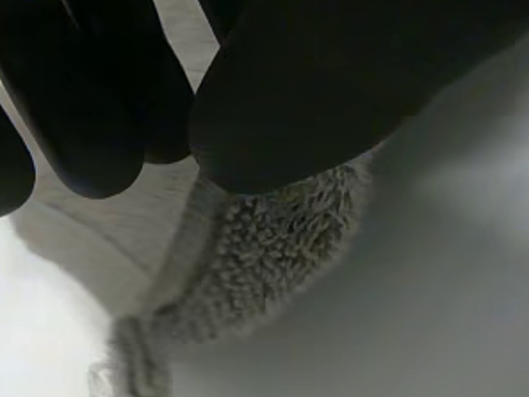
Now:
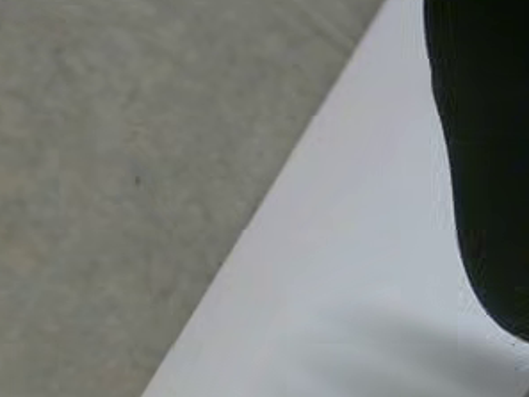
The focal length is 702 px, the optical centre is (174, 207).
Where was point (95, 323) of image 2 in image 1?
out of view
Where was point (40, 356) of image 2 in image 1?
out of view
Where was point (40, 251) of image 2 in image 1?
out of view
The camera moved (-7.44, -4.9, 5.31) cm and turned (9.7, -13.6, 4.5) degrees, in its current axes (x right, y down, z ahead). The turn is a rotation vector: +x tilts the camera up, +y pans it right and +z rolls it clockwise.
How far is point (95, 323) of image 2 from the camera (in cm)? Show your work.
Match in image 1: out of view, so can't triangulate
Depth by eye ≈ 57.0 cm
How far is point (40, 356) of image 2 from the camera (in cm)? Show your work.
Match in image 1: out of view, so can't triangulate
Depth by eye ≈ 56.0 cm
